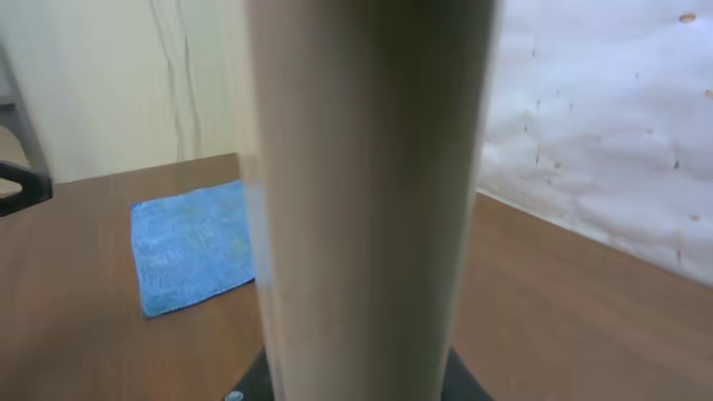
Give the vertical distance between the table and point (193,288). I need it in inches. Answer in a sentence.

Its height is 0.0 inches.

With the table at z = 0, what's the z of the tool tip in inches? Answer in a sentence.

The tips are 6.7 inches up.

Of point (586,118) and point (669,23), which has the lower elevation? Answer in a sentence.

It's point (586,118).

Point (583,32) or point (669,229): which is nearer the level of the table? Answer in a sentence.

Point (669,229) is lower.

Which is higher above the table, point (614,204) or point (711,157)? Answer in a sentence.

Point (711,157) is higher.

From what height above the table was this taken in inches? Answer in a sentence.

It's 9.5 inches up.

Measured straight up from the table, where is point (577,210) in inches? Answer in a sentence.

Its height is 1.0 inches.

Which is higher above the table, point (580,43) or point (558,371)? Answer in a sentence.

Point (580,43) is higher.

